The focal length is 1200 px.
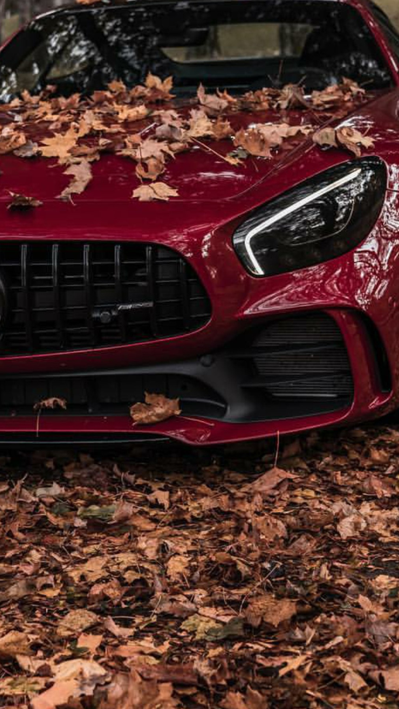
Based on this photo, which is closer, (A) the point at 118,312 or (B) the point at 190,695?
(B) the point at 190,695

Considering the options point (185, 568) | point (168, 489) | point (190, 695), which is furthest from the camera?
point (168, 489)

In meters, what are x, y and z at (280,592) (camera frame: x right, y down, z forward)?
(0.20, 0.58, 2.95)

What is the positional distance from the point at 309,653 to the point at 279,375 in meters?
1.06

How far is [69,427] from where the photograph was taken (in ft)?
11.7

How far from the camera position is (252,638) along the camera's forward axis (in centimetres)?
273

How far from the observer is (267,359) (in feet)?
11.5

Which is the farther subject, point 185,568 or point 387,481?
point 387,481

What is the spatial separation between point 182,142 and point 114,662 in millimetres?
1886

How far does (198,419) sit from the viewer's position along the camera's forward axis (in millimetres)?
3537

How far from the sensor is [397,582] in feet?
9.91

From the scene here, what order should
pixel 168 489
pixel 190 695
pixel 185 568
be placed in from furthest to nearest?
pixel 168 489, pixel 185 568, pixel 190 695

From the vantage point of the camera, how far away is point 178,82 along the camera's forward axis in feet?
16.5

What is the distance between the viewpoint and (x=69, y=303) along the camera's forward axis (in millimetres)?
3477

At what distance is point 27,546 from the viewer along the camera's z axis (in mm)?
3293

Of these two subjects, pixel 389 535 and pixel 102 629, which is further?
pixel 389 535

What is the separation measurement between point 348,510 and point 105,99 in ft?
7.05

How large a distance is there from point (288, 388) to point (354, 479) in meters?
0.42

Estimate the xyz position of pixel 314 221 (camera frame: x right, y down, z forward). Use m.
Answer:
(0.33, -0.39, 3.48)

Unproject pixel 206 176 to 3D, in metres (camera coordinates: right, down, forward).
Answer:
(0.02, -0.54, 3.61)

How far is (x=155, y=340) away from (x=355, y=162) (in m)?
0.87

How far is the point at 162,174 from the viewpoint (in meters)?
3.62

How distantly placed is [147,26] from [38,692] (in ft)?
11.7
